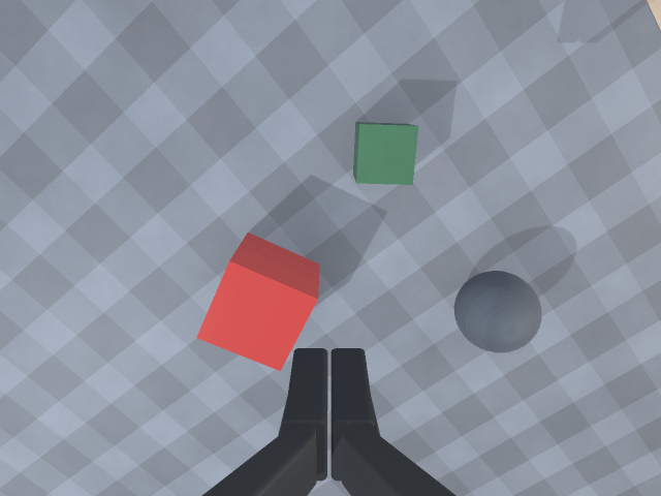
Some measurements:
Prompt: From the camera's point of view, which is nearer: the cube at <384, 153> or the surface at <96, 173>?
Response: the cube at <384, 153>

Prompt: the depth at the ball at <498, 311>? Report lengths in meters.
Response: 0.225 m

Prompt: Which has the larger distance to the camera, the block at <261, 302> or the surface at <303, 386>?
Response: the block at <261, 302>

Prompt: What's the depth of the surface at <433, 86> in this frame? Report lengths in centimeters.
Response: 22.9 cm

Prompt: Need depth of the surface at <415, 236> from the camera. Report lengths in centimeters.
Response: 25.8 cm

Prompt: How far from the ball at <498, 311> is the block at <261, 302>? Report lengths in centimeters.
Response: 13.1 cm

